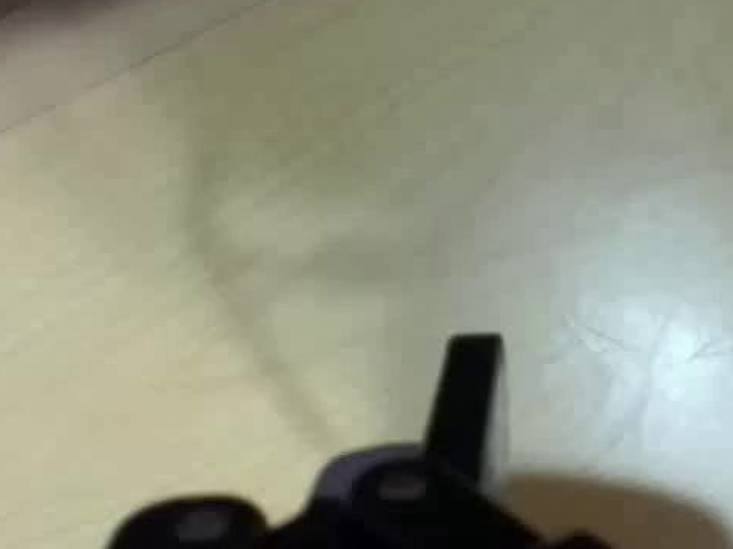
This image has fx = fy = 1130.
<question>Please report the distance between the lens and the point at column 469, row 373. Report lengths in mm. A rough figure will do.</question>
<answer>143</answer>
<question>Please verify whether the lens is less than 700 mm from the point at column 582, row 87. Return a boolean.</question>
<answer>true</answer>
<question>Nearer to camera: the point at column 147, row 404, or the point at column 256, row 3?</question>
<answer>point at column 256, row 3</answer>
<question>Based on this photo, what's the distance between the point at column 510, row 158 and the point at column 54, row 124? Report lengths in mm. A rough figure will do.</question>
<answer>140</answer>
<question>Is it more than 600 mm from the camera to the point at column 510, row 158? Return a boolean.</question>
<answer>false</answer>
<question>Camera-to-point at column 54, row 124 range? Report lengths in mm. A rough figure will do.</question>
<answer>370</answer>
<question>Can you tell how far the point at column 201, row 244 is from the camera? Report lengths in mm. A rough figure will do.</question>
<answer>387</answer>
